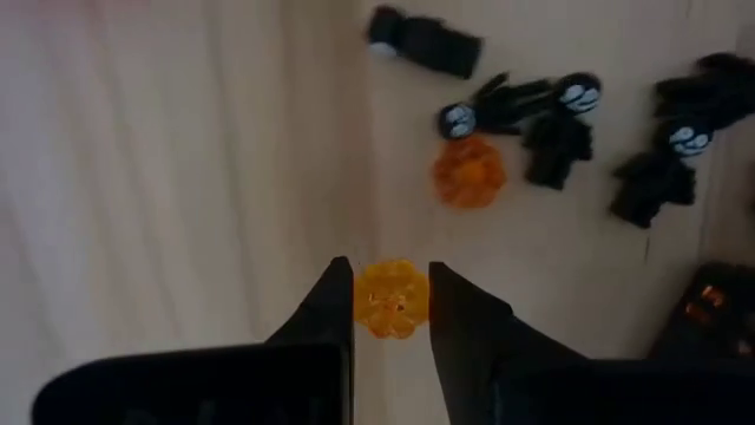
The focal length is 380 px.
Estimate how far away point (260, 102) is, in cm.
12.6
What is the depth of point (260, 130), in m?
0.128
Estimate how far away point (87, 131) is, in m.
0.134
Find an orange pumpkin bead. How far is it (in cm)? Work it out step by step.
Position in the image: (392, 288)
Edge pixels: (391, 261), (391, 335)
Size in pixels = 335 - 261 = 74 px
Real size: about 1.9 cm
Distance from the camera = focal length * real size / size in pixels = 380 * 1.9 / 74 = 9.8 cm
